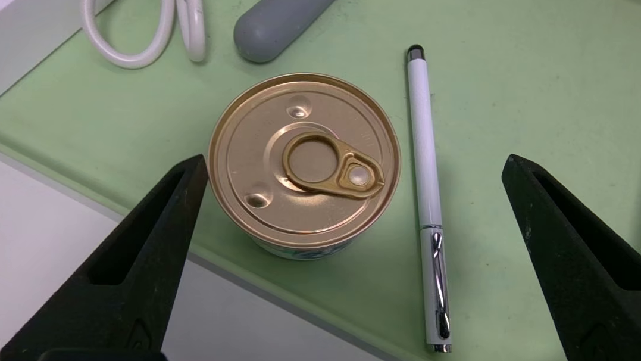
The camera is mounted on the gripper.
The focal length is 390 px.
(1) Is it more than 9.1 centimeters from the camera to the spot at column 303, row 65?
Solution: Yes.
(2) Is it more than 26 centimeters from the camera to the can @ column 304, row 158?
Solution: No.
(3) Is it more than 9.5 centimeters from the camera to the pen @ column 425, row 146?
Solution: Yes.
(4) Is it more than 7.6 centimeters from the camera to the spot at column 496, row 165?
Solution: Yes.
(5) Is it more than 34 centimeters from the camera to the spot at column 400, row 289?
Solution: No.
(6) Is it more than 20 centimeters from the camera to the spot at column 269, row 111?
Solution: No.
(7) between the spot at column 166, row 20 and the spot at column 24, row 293 which is further from camera
Solution: The spot at column 166, row 20.
